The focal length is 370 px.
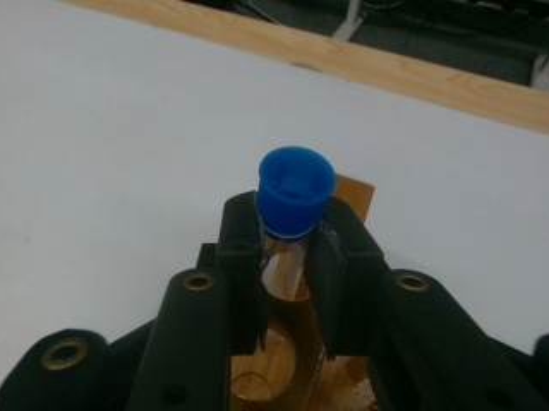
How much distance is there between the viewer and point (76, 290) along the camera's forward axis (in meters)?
0.20

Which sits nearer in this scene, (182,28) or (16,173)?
(16,173)

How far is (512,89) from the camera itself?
1.209ft

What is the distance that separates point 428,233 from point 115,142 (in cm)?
22.1

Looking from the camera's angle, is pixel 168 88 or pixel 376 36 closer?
pixel 168 88

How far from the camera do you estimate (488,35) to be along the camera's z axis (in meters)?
1.66

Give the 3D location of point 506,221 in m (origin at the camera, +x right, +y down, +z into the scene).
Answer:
(0.147, 0.010, 0.247)

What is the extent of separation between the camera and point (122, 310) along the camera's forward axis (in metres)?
0.19

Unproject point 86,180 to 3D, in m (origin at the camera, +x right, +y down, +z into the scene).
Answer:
(-0.127, -0.017, 0.242)

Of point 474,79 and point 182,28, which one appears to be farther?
point 182,28

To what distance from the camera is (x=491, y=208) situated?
0.25m

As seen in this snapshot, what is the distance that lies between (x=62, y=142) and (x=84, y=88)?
0.07 meters

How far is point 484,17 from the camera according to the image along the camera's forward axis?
1736 mm

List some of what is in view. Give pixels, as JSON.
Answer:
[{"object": "clear blue-capped test tube", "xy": [294, 209]}]

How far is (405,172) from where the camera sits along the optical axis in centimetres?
26.7

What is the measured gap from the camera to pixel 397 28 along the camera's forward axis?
64.90 inches

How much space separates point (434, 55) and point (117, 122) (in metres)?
1.57

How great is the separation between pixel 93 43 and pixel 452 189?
1.101 feet
